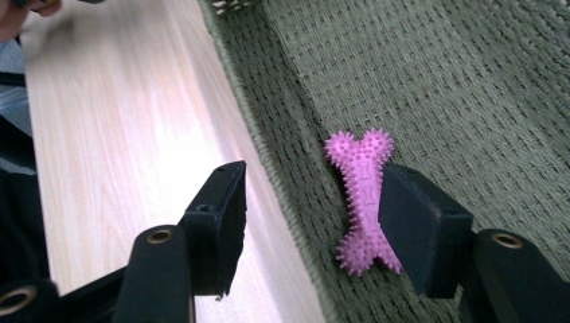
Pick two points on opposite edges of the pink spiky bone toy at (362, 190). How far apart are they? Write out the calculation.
Real size ~ 10.1 cm
Opposite edges: (359, 140), (367, 268)
Apparent size = sqrt((367 - 359)**2 + (268 - 140)**2) = 128 px
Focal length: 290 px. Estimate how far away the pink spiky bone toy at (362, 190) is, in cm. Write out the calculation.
Depth = focal length * real size / apparent size = 290 * 10.1 / 128 = 22.9 cm
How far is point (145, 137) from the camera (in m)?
0.316
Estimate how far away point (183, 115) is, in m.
0.318
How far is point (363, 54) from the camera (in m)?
0.306
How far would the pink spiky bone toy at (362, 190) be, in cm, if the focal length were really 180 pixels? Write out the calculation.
Depth = focal length * real size / apparent size = 180 * 10.1 / 128 = 14.2 cm
